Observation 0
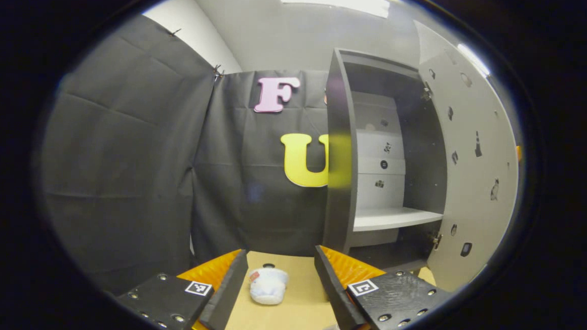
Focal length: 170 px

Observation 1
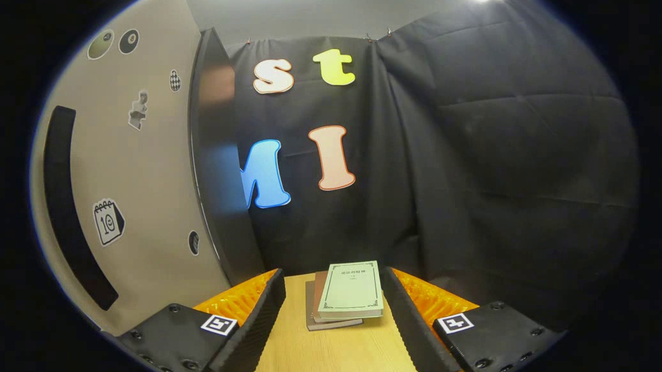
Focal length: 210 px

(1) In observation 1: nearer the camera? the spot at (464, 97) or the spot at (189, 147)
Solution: the spot at (189, 147)
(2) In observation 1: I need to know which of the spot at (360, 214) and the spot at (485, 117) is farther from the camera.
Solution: the spot at (360, 214)
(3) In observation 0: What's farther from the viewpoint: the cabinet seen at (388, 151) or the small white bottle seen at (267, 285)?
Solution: the cabinet
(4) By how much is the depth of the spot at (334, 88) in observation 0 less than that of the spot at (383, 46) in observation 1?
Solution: 25.9 cm
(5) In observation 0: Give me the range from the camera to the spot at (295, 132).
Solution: about 98.2 cm
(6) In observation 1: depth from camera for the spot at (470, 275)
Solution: about 62.0 cm
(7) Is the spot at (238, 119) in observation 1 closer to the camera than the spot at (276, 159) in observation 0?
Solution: yes
